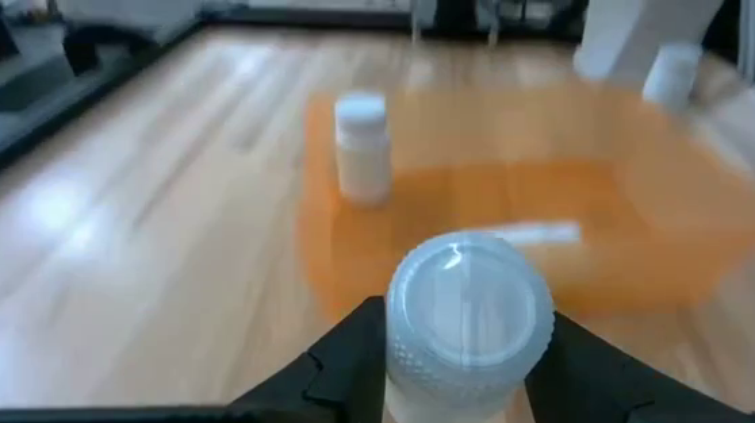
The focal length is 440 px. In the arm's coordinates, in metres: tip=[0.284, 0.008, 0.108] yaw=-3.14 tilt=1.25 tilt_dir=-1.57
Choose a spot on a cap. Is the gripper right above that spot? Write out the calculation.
Cap: at (468, 304)
Going straight down, the gripper lands at: (460, 323)
Error right in the image ≈ -0.001 m
Error up in the image ≈ -0.014 m, ignoring height (the point only appears above the landing spot because of the viewpoint)
Image right, in the arm's axes = (cos(yaw), sin(yaw)) = (cos(-3.14), sin(-3.14)) = (-1.000, -0.002)
Image up, in the arm's axes = (-sin(yaw), cos(yaw)) = (0.002, -1.000)
Move = error right · image right + error up · image up = -0.001 · (-1.000, -0.002) + (-0.014) · (0.002, -1.000) = (0.001, 0.014) m
Target = tip + move = (0.284, 0.008) + (0.001, 0.014) = (0.285, 0.022) m
Distance to move = √(0.001² + 0.014²) = 0.014 m
Lined up (within 0.02 m)? 0.014 < 0.02, so yes
